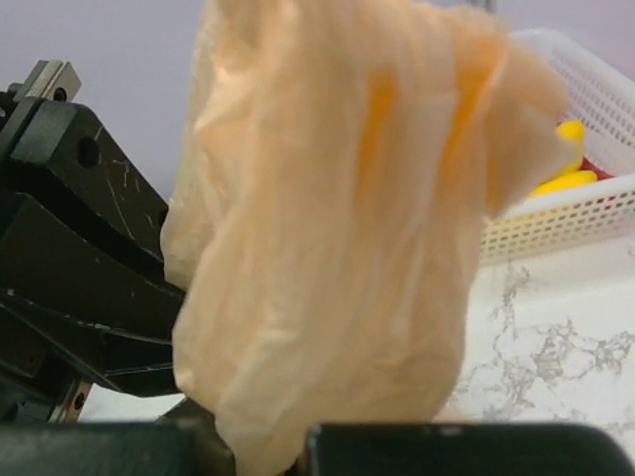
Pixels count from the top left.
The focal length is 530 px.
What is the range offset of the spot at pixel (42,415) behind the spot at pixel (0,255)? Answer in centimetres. 5.6 cm.
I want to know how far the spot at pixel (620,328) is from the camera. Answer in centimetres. 47.7 cm.
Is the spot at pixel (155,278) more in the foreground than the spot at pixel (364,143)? No.
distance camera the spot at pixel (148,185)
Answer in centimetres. 14.8 cm.
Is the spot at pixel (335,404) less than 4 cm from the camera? No.
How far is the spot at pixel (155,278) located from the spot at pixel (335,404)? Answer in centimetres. 8.9 cm.
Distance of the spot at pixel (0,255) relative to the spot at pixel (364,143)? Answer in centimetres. 8.5 cm.
